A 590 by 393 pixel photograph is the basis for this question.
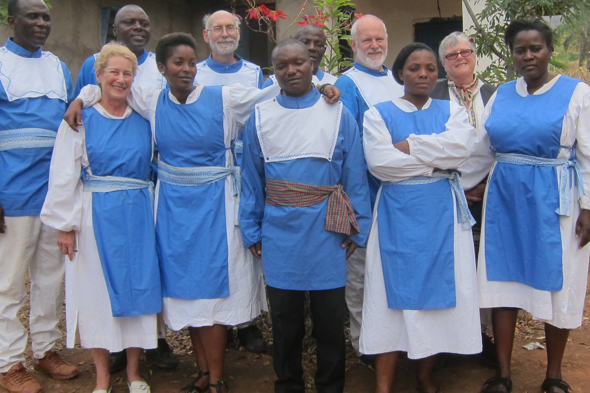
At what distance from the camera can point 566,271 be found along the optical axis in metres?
2.92

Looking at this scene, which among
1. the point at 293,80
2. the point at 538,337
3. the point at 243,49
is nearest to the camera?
the point at 293,80

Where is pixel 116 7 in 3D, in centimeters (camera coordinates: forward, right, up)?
(790, -233, 248)

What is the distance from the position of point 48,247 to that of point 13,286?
268 mm

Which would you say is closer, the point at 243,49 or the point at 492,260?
the point at 492,260

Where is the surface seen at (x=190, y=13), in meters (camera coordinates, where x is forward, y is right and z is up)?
(9.29, -1.62, 2.82)

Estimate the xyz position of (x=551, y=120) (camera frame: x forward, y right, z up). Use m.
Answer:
(2.86, 1.21, 0.36)

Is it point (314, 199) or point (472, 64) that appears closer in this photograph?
point (314, 199)

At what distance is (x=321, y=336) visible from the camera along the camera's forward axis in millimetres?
2980

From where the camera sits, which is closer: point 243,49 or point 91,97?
point 91,97

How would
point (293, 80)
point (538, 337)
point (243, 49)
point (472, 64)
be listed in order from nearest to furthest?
point (293, 80), point (472, 64), point (538, 337), point (243, 49)

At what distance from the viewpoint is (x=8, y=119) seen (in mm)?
3216

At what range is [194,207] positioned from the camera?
304 centimetres

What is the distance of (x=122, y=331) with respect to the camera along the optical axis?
10.2 feet

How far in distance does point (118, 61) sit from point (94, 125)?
338 millimetres

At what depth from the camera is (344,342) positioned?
10.2ft

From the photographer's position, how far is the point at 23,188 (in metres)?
3.20

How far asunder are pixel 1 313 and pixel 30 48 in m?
1.45

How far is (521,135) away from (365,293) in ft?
3.52

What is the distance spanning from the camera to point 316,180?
2843mm

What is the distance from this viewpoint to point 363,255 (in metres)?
3.36

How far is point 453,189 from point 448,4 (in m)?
8.12

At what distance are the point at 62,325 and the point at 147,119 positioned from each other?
79.9 inches
